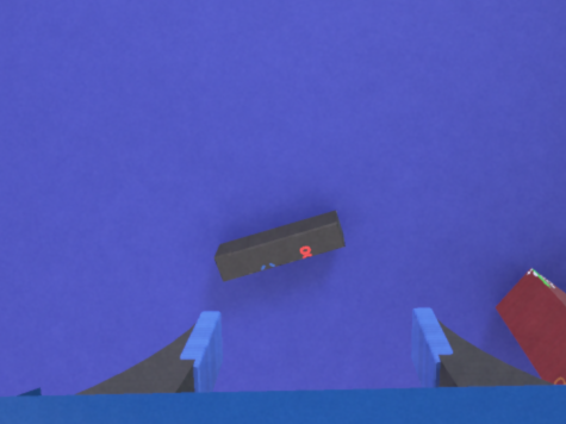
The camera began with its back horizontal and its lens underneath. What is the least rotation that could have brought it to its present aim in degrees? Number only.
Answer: 21
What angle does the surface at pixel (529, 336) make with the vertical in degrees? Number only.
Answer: 0
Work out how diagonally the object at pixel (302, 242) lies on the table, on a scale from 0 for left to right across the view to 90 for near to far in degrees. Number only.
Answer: 18
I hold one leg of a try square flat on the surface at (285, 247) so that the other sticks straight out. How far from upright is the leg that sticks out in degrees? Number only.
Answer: 0
